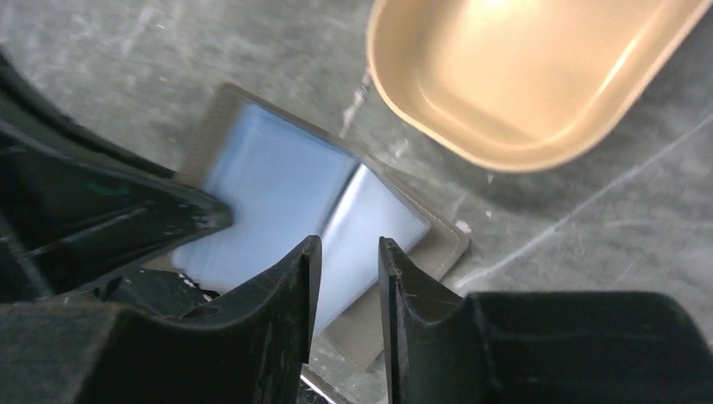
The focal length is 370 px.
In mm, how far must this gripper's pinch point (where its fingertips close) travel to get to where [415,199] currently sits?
63

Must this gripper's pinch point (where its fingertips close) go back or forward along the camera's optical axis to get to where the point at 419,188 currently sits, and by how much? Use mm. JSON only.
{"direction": "forward", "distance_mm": 48}

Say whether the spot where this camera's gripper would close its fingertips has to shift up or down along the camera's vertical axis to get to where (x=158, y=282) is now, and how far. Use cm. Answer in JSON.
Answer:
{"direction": "down", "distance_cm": 4.7}

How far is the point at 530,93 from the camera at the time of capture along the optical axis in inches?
6.65

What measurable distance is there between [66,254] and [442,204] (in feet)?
0.568

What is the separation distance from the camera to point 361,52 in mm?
201

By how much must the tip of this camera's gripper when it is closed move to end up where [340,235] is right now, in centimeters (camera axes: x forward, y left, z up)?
(6.7, 0.8, -0.2)

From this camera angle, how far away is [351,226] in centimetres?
21.3

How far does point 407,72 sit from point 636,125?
0.345 feet

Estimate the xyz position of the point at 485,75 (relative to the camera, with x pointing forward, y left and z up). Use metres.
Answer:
(0.176, -0.059, 0.060)

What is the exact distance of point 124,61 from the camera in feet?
0.912

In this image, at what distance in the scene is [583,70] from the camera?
6.24 inches

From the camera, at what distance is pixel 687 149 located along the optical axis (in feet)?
0.491

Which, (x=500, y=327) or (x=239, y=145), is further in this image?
(x=239, y=145)

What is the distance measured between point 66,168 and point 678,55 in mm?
250

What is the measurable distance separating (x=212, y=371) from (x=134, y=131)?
287mm

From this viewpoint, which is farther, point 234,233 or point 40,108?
point 234,233

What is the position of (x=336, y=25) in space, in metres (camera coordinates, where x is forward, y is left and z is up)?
(0.206, 0.015, 0.099)

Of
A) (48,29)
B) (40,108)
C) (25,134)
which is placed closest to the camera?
(25,134)

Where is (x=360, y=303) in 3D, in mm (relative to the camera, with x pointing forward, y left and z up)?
(220, 2, -62)

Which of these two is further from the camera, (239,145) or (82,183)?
(239,145)

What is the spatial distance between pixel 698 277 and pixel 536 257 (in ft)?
0.206

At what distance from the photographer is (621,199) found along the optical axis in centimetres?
16.1

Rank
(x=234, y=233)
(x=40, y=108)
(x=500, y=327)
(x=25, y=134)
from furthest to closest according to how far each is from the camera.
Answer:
1. (x=234, y=233)
2. (x=40, y=108)
3. (x=25, y=134)
4. (x=500, y=327)

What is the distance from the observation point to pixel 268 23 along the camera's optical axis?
22.3 centimetres

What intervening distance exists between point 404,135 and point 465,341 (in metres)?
0.165

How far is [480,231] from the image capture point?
187 mm
